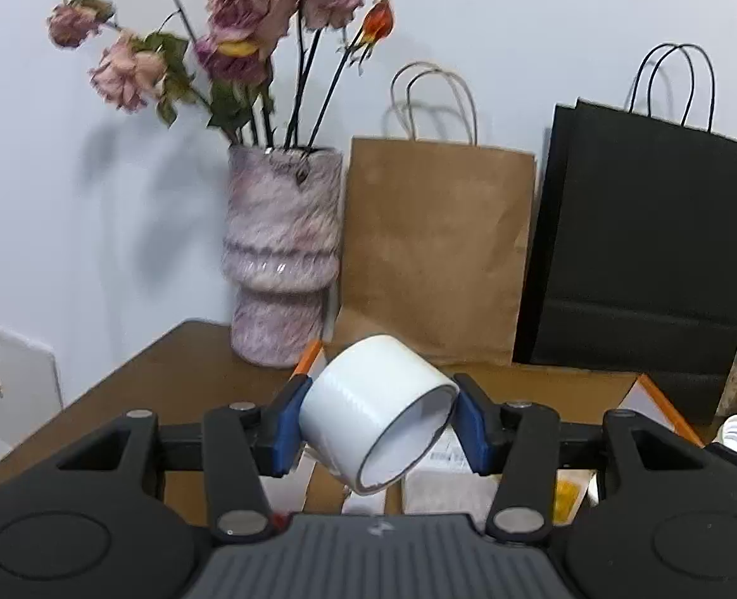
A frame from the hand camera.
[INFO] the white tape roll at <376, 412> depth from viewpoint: 0.120 metres
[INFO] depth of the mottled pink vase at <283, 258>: 0.475 metres
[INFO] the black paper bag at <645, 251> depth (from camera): 0.416 metres
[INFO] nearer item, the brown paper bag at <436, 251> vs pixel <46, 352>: The brown paper bag at <436, 251>
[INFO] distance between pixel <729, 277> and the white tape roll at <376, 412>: 0.478 metres
